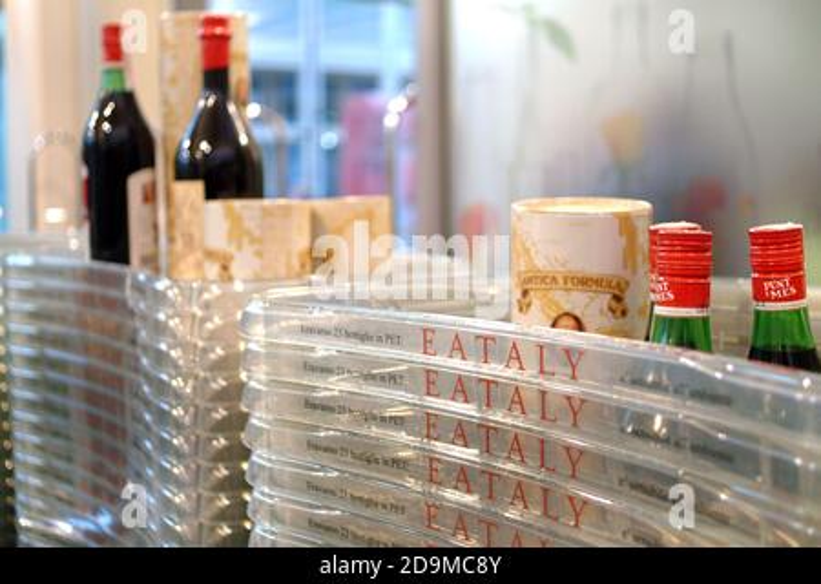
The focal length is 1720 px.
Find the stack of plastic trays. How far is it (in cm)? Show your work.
Location: (192, 411)
Edges: (185, 283), (199, 546)
Apparent size = sqrt((199 - 185)^2 + (546 - 283)^2) = 263 px
Actual size: about 24.3 cm
Distance from the camera = focal length * actual size / apparent size = 1720 * 24.3 / 263 = 158.9 cm
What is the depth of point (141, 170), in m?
1.826
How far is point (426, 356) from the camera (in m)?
1.292
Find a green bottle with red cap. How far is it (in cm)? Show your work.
Location: (683, 289)
Edges: (683, 230), (683, 347)
Apparent size = 347 - 230 = 117 px
Actual size: about 8.1 cm
Distance from the camera = focal length * actual size / apparent size = 1720 * 8.1 / 117 = 119.1 cm
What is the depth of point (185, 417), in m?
1.589
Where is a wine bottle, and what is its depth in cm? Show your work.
Location: (119, 168)
Edges: (110, 24), (126, 263)
Apparent size = sqrt((126 - 110)^2 + (263 - 24)^2) = 240 px
Actual size: about 25.5 cm
Distance from the camera = focal length * actual size / apparent size = 1720 * 25.5 / 240 = 182.8 cm
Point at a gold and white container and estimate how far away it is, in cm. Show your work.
Location: (582, 265)
Edges: (513, 227), (648, 302)
Apparent size = sqrt((648 - 513)^2 + (302 - 227)^2) = 154 px
Actual size: about 11.7 cm
Distance from the camera = focal length * actual size / apparent size = 1720 * 11.7 / 154 = 130.7 cm
